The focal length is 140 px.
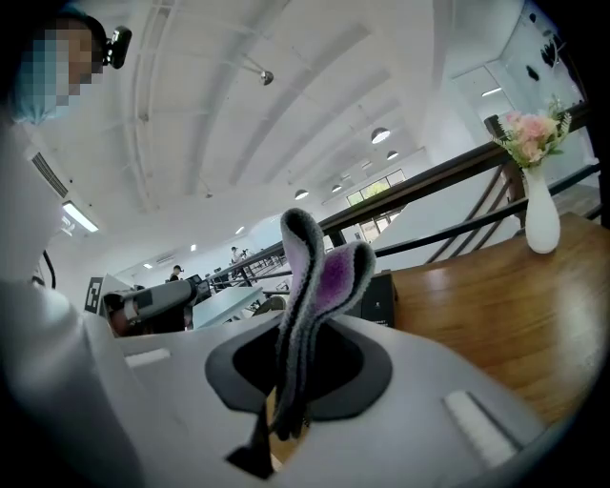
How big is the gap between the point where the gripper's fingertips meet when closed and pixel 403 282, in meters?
0.61

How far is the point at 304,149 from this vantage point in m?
5.19

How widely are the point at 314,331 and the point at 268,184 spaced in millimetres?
7155

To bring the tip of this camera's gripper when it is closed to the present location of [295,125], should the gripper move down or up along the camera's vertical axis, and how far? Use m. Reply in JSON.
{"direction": "up", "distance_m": 3.872}

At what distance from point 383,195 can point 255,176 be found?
6287 millimetres

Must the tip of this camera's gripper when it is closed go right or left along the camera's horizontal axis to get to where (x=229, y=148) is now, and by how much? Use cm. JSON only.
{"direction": "left", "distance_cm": 224.3}

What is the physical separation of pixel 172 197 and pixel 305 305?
6420 mm

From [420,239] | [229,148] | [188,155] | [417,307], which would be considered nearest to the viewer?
[417,307]

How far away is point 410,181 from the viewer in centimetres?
49.2

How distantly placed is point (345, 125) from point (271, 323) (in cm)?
632.8

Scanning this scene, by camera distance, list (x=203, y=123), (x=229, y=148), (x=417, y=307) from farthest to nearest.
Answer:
1. (x=229, y=148)
2. (x=203, y=123)
3. (x=417, y=307)

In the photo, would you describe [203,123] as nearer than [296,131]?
Yes

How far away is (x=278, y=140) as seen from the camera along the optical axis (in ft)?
14.29

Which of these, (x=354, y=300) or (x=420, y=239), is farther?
(x=420, y=239)

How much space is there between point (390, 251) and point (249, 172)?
6018 millimetres

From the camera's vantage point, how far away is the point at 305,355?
7.5 centimetres

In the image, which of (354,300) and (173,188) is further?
(173,188)

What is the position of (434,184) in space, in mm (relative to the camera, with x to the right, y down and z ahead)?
(518, -232, 436)

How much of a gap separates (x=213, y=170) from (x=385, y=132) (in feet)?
17.97

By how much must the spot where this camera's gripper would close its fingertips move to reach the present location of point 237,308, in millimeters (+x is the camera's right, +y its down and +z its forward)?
(-574, 528, 1061)

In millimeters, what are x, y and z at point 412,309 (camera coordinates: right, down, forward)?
(351, 213, 379)

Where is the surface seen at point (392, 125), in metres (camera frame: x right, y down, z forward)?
(3.471, -4.596, 4.208)

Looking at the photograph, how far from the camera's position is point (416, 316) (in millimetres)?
341

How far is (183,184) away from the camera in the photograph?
3.88 m

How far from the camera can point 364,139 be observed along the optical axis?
5060mm

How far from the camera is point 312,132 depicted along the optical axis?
4.48 meters

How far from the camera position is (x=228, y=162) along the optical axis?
4233 mm
